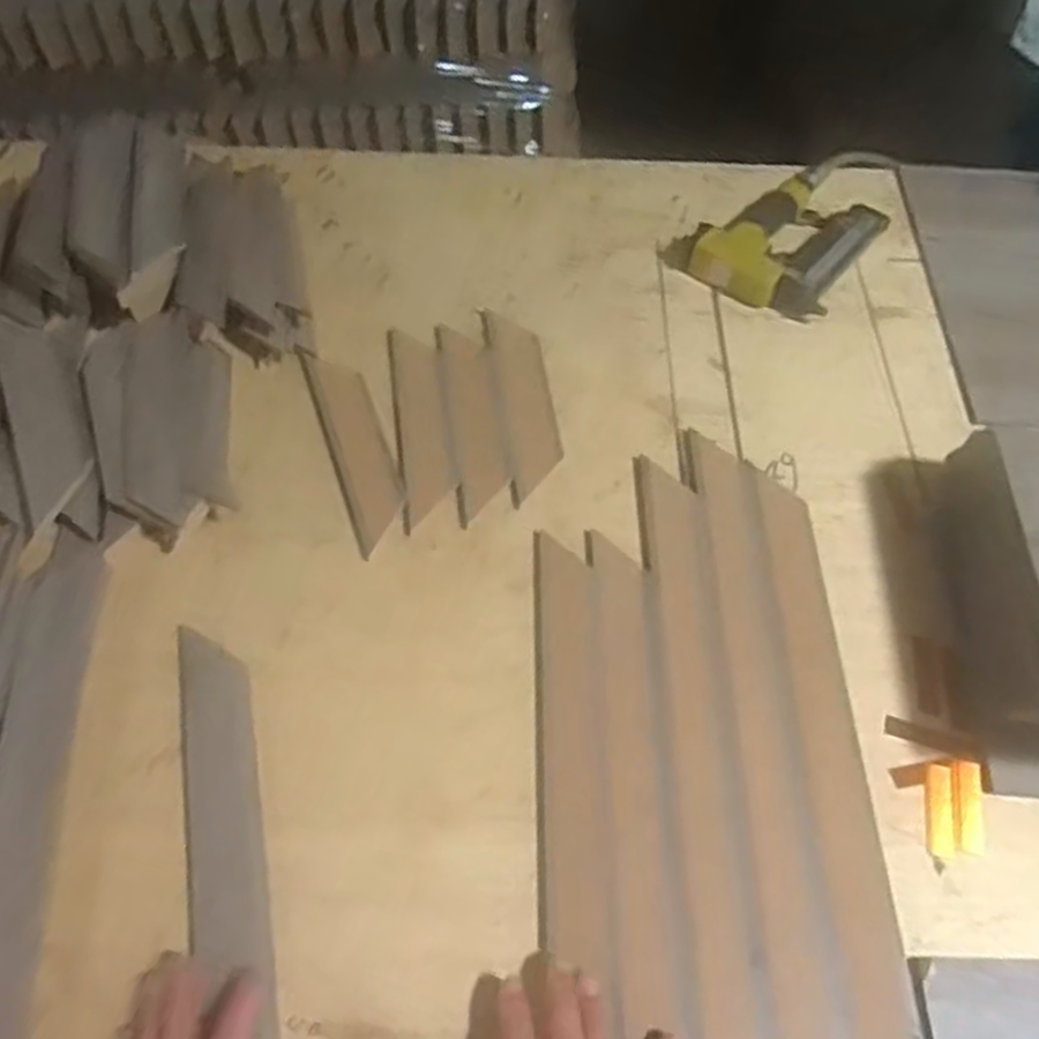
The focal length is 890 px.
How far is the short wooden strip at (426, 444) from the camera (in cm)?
76.8
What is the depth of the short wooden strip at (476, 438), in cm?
77.5
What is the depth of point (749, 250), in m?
0.897
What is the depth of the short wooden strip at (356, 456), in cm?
74.8
